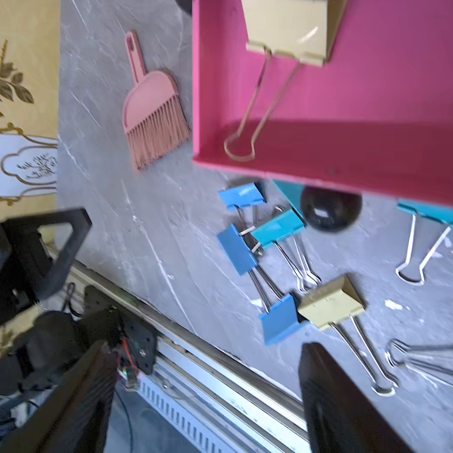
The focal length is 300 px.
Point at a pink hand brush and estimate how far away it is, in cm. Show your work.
Pixel: (155, 111)
Endpoints: (125, 34), (164, 155)
Apparent size = sqrt((164 - 125)^2 + (155 - 34)^2) = 127 px
Real size ≈ 20.0 cm
Distance = focal length * real size / apparent size = 300 * 20.0 / 127 = 47.2 cm
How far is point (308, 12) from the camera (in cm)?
15.3
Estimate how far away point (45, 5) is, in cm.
65.6
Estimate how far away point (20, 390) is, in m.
0.392
